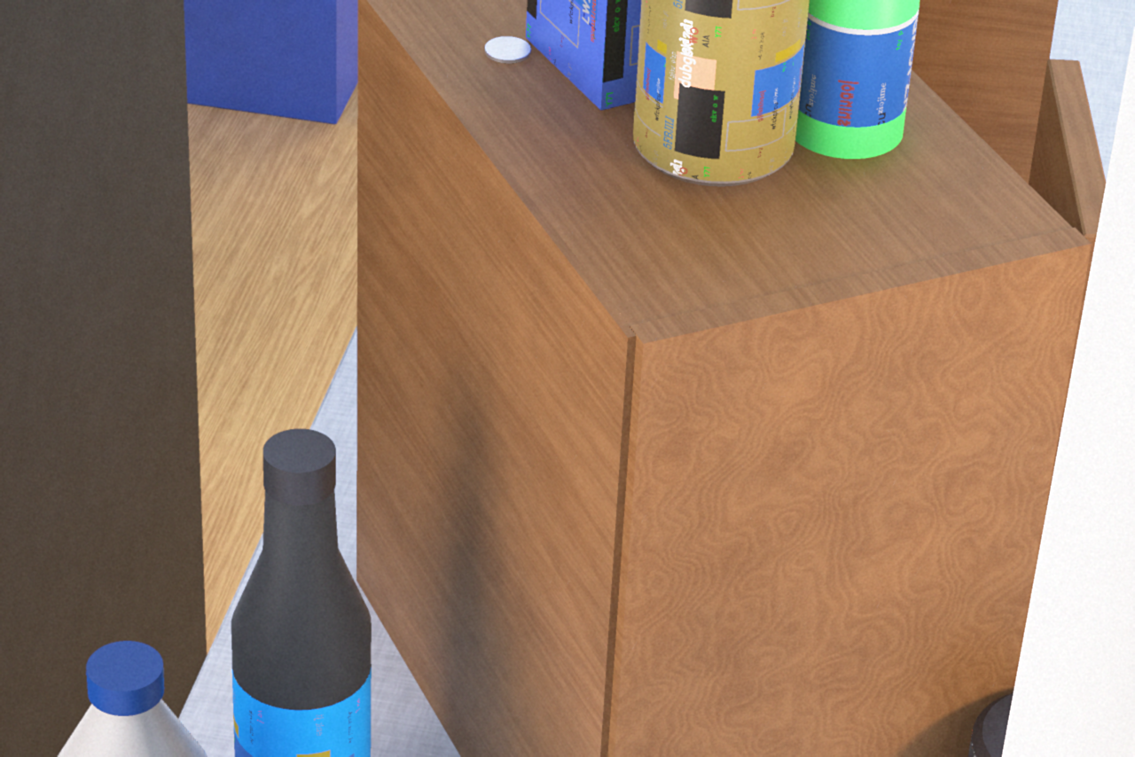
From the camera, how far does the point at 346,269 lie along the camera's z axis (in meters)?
3.41

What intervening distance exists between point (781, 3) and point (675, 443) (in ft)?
0.58

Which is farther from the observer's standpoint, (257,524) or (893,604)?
(257,524)

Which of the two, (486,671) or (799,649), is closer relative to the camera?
(799,649)

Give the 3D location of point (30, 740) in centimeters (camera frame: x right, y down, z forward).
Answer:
(-38.9, 26.3, 222.3)

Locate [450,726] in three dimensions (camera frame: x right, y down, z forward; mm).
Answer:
(-56, 165, 1456)

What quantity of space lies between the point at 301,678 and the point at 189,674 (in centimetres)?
139.1

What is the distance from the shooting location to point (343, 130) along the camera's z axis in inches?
143.40

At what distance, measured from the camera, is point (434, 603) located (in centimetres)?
143.7

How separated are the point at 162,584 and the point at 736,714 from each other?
1.31 m

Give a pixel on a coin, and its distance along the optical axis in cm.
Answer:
[507, 50], 131.1 cm

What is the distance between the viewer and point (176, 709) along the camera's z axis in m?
2.64

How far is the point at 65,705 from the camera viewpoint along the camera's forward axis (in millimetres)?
2297

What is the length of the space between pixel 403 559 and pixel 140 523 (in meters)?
1.00

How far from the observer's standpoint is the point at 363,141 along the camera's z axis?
1391 millimetres

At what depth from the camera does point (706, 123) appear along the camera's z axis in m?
1.21

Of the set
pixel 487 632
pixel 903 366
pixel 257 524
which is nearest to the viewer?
pixel 903 366

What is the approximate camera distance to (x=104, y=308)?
2242 mm
